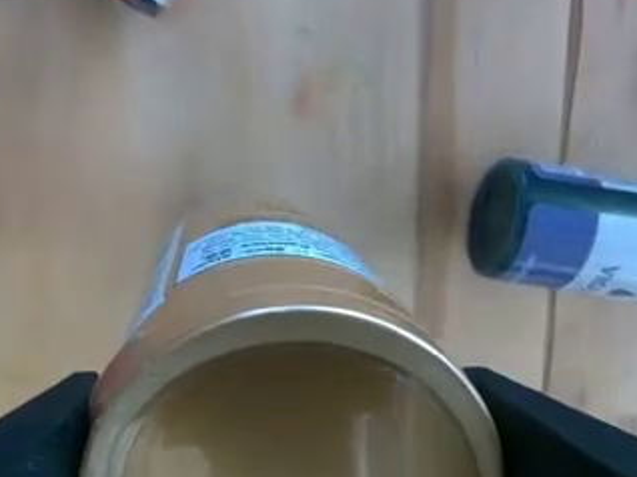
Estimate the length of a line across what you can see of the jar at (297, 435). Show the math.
Actual span ≈ 5.4 cm
Edges: (91, 435), (497, 435)
Apparent span = 497 − 91 = 406 px
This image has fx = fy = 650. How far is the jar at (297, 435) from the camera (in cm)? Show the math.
Depth = focal length × actual span / apparent span = 650 × 5.4 / 406 = 8.6 cm
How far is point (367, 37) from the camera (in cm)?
18.9
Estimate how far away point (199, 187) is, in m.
0.200
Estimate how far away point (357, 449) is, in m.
0.087
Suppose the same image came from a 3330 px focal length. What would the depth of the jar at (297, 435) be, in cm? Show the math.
Depth = focal length × actual span / apparent span = 3330 × 5.4 / 406 = 44.3 cm
